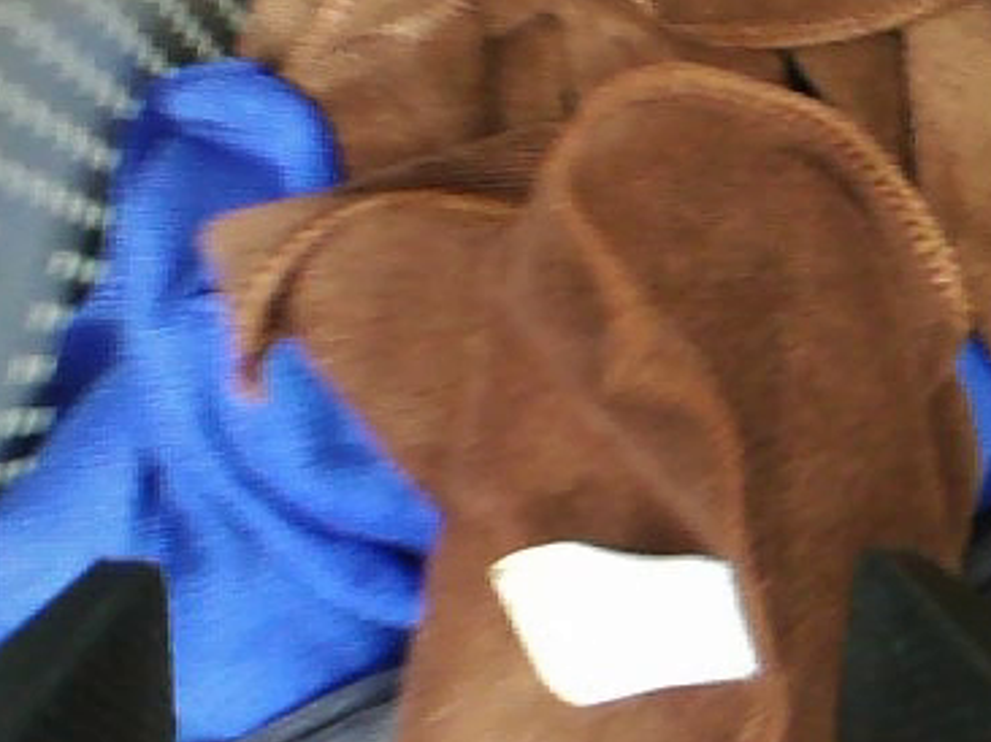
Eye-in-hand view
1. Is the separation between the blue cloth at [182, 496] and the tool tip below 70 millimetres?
No.
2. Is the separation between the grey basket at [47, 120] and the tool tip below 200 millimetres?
Yes.
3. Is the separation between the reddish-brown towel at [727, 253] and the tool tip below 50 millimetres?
No.
